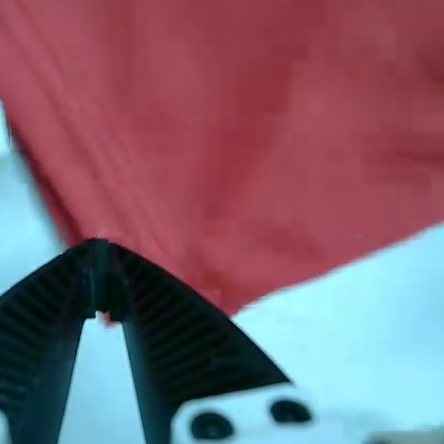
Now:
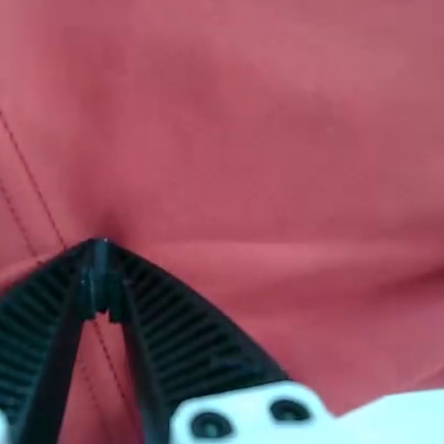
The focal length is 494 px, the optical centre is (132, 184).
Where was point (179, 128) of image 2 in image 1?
[191, 34]
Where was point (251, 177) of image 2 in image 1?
[255, 62]
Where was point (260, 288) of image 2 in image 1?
[279, 153]
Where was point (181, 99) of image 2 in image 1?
[189, 10]
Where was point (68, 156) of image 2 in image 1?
[110, 73]
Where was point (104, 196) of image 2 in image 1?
[143, 100]
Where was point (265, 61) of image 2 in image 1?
out of view
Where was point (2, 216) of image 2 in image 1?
[70, 128]
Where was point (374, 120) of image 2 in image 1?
out of view
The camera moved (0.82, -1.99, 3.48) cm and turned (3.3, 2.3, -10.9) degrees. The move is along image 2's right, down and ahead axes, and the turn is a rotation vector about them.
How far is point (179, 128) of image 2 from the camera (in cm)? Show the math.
Same point in image 1: (191, 34)
Lens distortion: small
Without the rotation = (191, 34) rotated by (-3.3, -2.3, 10.9) degrees = (194, 77)
Disparity in y = 77 - 128 = -51 px
Pixels from centre = 77 - 184 = -107 px
Depth = (focal length · move down - pixels from centre · move ahead) / disparity = (494 · (-1.99) - (-107) · 3.48) / (-51) = (-983.06 - (-372.36)) / (-51) = -610.7 / (-51) = 12.0 cm
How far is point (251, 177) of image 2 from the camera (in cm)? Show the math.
Same point in image 1: (255, 62)
Lens distortion: small
Without the rotation = (255, 62) rotated by (-3.3, -2.3, 10.9) degrees = (251, 116)
Disparity in y = 116 - 177 = -61 px
Pixels from centre = 116 - 184 = -68 px
Depth = (focal length · move down - pixels from centre · move ahead) / disparity = (494 · (-1.99) - (-68) · 3.48) / (-61) = (-983.06 - (-236.64)) / (-61) = -746.42 / (-61) = 12.2 cm
